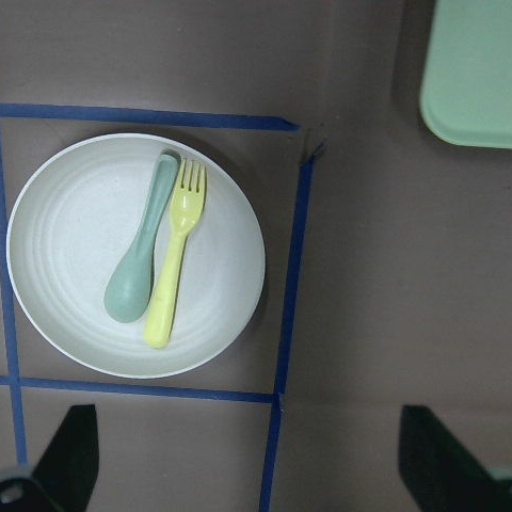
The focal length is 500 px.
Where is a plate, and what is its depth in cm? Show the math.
Pixel: (77, 213)
Opposite edges: (6, 255), (264, 255)
Apparent size = 264 − 6 = 258 px
True size ≈ 20.7 cm
Distance from the camera = focal length × true size / apparent size = 500 × 20.7 / 258 = 40.1 cm
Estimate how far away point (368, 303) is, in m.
0.424
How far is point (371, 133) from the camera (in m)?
0.376
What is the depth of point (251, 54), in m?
0.360
